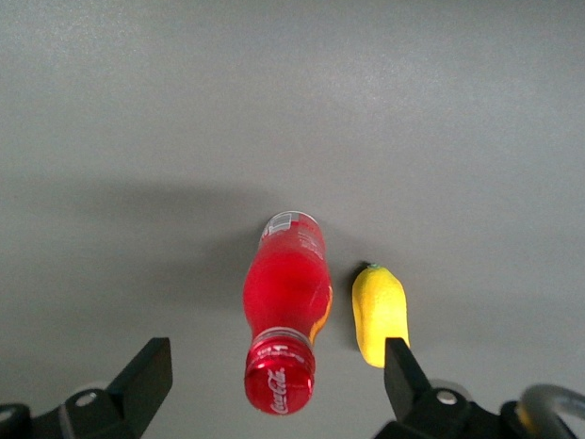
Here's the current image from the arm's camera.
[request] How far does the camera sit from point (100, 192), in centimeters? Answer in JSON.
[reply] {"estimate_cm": 29.4}
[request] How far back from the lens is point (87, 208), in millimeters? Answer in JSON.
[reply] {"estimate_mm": 298}
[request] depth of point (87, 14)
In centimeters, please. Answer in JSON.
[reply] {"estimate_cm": 26.3}
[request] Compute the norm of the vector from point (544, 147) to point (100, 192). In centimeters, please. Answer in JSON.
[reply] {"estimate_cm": 36.0}
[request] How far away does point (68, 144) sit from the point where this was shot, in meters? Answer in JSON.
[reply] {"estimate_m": 0.285}
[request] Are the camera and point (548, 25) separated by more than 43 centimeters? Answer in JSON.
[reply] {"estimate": false}
